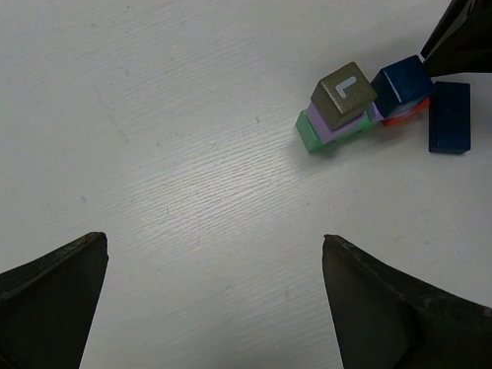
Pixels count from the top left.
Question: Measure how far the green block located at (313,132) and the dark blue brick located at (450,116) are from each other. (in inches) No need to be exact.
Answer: 5 inches

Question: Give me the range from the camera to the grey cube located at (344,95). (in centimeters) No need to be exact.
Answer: 25 centimeters

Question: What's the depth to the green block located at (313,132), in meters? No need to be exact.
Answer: 0.31 meters

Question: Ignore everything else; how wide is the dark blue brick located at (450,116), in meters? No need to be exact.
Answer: 0.03 meters

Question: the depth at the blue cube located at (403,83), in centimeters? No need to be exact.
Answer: 27 centimeters

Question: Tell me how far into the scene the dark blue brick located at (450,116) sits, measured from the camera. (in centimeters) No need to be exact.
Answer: 33 centimeters

